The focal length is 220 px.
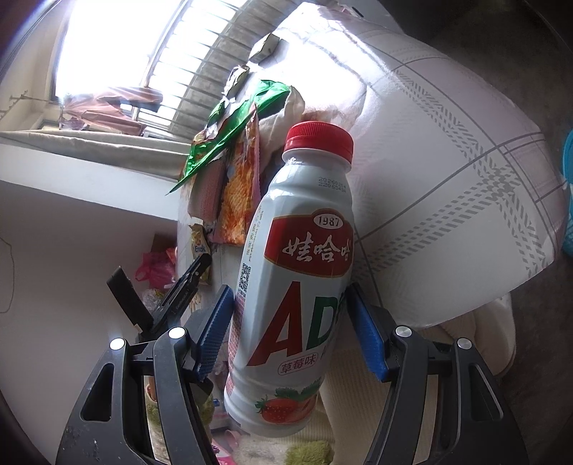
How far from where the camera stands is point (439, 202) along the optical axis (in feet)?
0.28

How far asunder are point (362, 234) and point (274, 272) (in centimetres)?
5.7

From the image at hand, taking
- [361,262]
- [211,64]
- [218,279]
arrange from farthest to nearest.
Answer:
1. [211,64]
2. [218,279]
3. [361,262]

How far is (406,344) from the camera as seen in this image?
0.218 feet

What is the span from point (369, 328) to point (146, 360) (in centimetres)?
9.2

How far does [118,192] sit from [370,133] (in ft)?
4.27

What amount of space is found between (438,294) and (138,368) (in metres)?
0.13

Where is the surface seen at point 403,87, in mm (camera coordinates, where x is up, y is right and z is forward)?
(97, 73, 107)

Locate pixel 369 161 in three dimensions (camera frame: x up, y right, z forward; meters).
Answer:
(0.045, 0.047, 0.123)

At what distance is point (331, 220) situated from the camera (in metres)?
0.10

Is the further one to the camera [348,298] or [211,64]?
[211,64]

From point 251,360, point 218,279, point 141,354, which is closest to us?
point 141,354

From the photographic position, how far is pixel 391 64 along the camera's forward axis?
4.57 inches

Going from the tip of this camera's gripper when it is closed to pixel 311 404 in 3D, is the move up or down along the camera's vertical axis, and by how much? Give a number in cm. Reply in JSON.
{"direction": "down", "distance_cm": 6.6}

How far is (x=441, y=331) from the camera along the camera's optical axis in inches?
3.16

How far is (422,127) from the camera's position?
0.314ft

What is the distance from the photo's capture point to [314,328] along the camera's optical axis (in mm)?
95

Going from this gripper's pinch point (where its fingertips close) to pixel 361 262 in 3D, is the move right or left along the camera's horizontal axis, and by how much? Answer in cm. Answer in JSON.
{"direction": "right", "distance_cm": 3.7}

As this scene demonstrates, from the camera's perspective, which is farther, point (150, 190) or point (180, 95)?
point (180, 95)

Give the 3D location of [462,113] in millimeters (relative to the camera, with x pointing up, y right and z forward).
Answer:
(65, 92, 78)

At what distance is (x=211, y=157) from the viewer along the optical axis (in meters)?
0.28

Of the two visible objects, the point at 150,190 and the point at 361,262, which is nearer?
the point at 361,262

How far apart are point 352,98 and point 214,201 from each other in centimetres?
21.1

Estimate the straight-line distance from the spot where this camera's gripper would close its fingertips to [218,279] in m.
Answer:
0.17

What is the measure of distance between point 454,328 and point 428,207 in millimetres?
60

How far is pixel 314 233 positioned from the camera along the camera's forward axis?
96mm

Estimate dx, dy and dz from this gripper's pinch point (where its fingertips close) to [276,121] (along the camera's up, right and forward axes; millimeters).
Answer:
(141, -16, 55)
